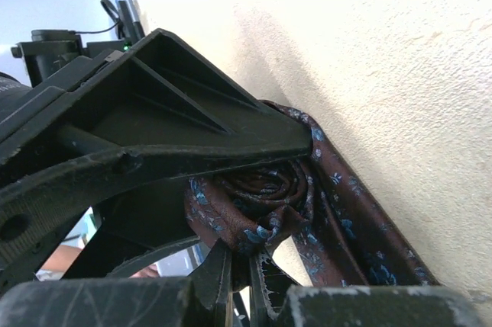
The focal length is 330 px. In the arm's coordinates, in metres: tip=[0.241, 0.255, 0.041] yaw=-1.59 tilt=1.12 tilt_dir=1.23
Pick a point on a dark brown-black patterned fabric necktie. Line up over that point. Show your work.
Dark brown-black patterned fabric necktie: pixel (303, 199)
Going straight down, the gripper lands at: (297, 226)
Error right in the picture ≈ 0.008 m
Error up in the picture ≈ 0.020 m
Picture right, in the arm's axes = (cos(yaw), sin(yaw)) = (cos(-1.59), sin(-1.59)) = (-0.019, -1.000)
Picture up, in the arm's axes = (-sin(yaw), cos(yaw)) = (1.000, -0.019)
Move = error right × picture right + error up × picture up = 0.008 × (-0.019, -1.000) + 0.020 × (1.000, -0.019) = (0.020, -0.008) m
Target = tip + move = (0.241, 0.255) + (0.020, -0.008) = (0.261, 0.247) m
Distance to move = √(0.020² + (-0.008)²) = 0.022 m
Lined up before the move (within 0.02 m)? 0.022 ≥ 0.02, so no
